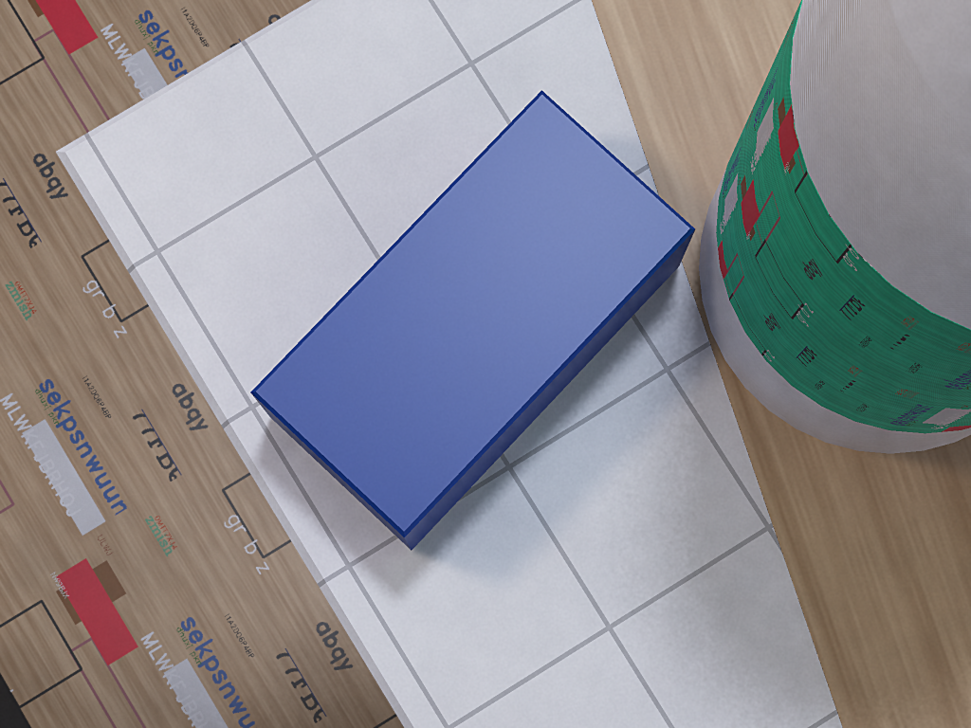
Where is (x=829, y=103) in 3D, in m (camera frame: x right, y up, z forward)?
(0.052, 0.039, 0.321)

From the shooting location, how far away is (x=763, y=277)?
41.8 cm

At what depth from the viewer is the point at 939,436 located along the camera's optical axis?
46.8 cm

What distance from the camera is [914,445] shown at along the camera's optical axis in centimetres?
48.4

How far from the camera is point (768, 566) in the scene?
494mm

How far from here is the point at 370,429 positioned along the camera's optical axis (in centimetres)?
45.6

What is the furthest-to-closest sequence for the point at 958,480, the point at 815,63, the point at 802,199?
1. the point at 958,480
2. the point at 802,199
3. the point at 815,63

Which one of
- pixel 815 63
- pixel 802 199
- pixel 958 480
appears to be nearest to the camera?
pixel 815 63

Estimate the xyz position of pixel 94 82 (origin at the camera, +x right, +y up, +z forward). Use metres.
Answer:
(-0.239, 0.172, 1.303)

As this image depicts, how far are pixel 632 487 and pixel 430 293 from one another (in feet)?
0.24

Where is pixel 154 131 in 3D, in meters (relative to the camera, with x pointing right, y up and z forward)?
(-0.079, 0.056, 0.510)

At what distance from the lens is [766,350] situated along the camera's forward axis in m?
0.45

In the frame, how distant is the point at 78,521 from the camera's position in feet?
4.14

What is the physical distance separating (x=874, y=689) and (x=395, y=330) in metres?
0.14

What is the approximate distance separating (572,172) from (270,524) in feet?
2.70

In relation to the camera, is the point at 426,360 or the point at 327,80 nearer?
the point at 426,360

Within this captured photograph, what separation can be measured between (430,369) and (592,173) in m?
0.06

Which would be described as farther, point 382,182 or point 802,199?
point 382,182

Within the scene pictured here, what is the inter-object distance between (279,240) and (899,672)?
0.18 meters

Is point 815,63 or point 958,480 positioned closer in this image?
point 815,63

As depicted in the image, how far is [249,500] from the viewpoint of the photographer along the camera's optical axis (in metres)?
1.26

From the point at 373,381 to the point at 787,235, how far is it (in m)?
0.11

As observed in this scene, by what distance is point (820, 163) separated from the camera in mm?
339
